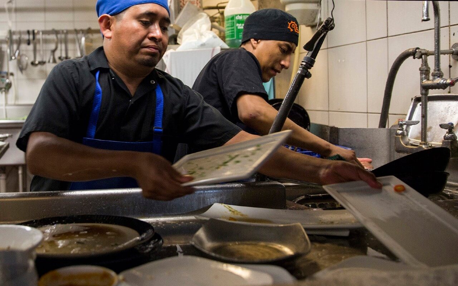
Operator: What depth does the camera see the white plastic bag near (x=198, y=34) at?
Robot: 361.7 cm.
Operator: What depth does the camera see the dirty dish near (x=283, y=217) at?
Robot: 158.7 cm.
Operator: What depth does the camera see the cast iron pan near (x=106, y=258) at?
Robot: 125.6 cm.
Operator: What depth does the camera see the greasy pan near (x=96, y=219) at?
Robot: 149.8 cm.
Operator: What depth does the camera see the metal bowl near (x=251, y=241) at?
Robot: 140.3 cm.
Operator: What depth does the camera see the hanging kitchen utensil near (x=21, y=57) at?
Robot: 468.4 cm.
